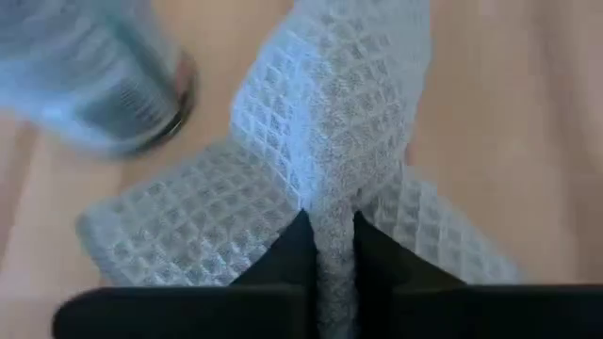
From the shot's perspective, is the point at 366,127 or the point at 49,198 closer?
the point at 366,127

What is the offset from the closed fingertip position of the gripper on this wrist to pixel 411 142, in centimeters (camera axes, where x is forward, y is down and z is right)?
(3.3, -3.1, 4.2)

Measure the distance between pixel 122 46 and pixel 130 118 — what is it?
3.2cm

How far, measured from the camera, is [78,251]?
0.14 m

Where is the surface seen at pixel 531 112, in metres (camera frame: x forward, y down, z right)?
(0.144, -0.027, 0.111)

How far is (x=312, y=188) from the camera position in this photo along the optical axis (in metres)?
0.10

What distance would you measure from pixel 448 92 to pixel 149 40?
13.3cm

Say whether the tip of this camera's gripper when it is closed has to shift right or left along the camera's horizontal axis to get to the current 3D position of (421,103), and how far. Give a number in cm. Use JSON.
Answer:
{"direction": "right", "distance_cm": 4.9}

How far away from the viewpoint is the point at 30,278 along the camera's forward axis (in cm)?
13.3

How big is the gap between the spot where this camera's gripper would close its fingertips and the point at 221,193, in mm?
40

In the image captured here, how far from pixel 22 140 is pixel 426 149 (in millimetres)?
196

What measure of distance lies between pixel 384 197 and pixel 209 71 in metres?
0.11

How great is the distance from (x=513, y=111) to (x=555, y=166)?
0.03 m

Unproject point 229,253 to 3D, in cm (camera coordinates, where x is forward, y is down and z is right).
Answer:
(10.4, 2.9, -2.4)

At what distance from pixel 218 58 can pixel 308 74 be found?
0.252 ft

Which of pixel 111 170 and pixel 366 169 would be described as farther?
pixel 111 170

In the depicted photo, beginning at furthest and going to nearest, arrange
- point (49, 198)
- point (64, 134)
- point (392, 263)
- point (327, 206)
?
point (49, 198) → point (64, 134) → point (327, 206) → point (392, 263)

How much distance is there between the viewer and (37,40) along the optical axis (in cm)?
7.7

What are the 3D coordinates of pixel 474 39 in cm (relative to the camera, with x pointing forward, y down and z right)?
(15.4, -6.7, 9.0)

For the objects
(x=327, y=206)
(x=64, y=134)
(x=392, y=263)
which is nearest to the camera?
(x=392, y=263)

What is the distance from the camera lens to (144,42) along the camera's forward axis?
0.11m

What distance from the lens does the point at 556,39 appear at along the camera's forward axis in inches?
6.00

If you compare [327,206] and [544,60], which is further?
[544,60]

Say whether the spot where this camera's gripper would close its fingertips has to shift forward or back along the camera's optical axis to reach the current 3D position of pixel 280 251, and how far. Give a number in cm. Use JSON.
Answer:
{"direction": "back", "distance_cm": 4.0}

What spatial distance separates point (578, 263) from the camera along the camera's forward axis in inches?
5.05

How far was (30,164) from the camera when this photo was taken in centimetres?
14.6

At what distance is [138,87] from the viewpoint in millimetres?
113
